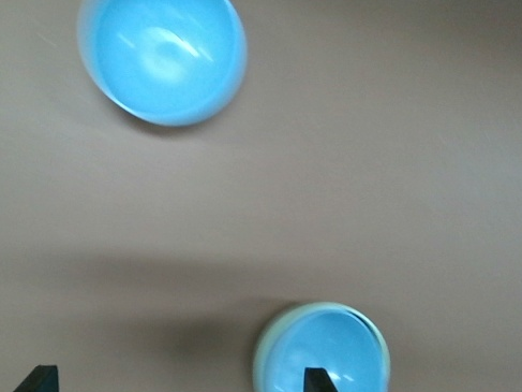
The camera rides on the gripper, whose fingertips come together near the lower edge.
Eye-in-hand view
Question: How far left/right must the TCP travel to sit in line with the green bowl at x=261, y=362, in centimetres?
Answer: right 6.0 cm

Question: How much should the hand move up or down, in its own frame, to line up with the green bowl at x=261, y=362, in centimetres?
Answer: down 9.5 cm

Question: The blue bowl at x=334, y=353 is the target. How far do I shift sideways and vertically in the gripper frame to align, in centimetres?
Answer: right 14.6 cm, then down 10.8 cm

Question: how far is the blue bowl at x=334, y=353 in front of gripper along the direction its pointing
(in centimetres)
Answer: around 27.7 cm

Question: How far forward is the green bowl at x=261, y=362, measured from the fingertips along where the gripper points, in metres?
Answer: around 0.226 m

